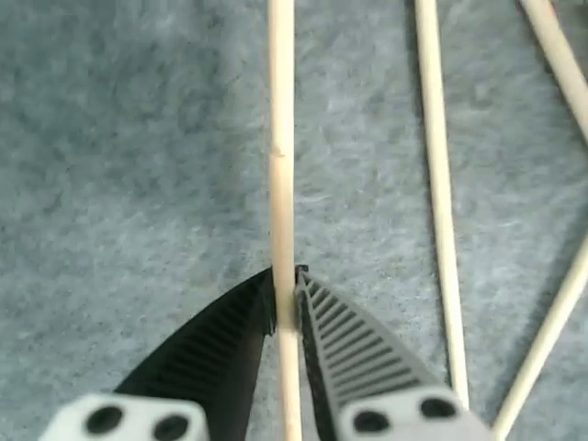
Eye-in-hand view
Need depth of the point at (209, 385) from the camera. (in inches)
3.4 inches.

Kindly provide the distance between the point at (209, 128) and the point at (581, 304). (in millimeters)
145 millimeters.

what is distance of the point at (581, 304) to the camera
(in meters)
0.150 meters.

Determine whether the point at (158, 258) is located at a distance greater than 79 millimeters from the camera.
Yes.

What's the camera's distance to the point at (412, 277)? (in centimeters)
15.0 centimeters.

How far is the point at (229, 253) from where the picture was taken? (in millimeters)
151 millimeters.

